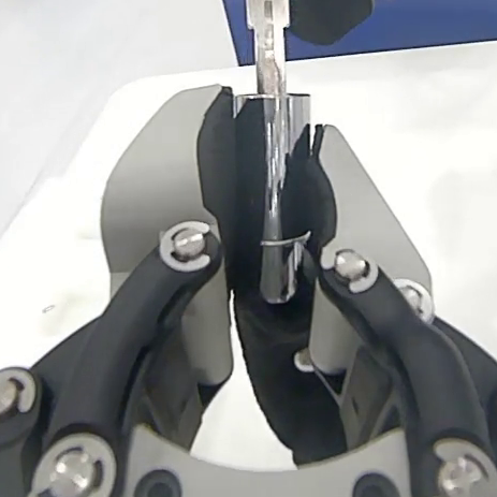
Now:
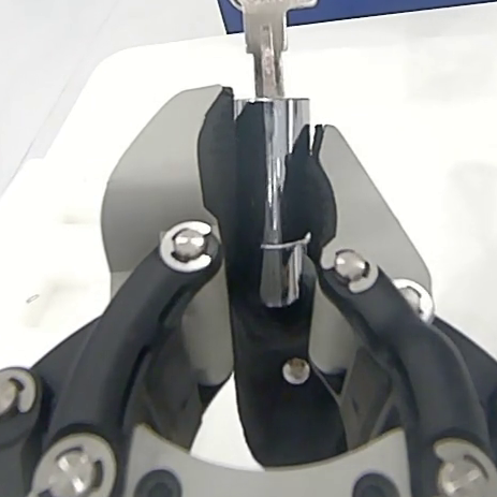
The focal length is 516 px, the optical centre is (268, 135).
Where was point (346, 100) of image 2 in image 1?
[353, 129]
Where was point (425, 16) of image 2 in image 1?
[430, 52]
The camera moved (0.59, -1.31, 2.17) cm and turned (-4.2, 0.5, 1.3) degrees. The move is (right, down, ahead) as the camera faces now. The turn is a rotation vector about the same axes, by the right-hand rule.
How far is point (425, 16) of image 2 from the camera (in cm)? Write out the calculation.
In image 1: (430, 52)
Lens distortion: small
With the camera's turn undone = (430, 52) rotated by (4.2, -0.5, -1.3) degrees = (425, 9)
Shift in y = 9 - 16 = -7 px, too small to triangulate
Estimated depth: about 64.4 cm
